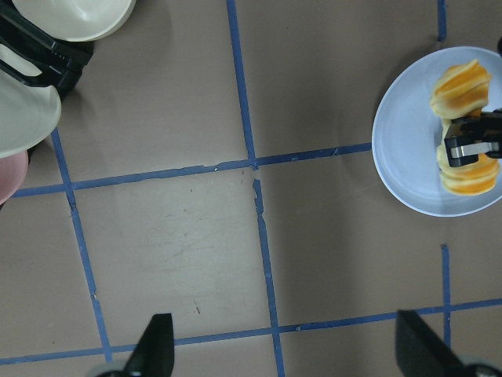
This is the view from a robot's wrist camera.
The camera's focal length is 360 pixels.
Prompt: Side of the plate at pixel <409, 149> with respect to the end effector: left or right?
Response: right

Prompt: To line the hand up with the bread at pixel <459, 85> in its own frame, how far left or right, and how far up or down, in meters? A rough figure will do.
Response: right: 0.20 m / up: 0.14 m

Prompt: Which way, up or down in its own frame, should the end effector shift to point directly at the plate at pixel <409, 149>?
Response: up

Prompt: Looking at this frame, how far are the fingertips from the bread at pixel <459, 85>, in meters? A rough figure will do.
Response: 0.33 m

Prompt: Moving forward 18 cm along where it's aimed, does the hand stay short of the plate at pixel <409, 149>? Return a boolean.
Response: true

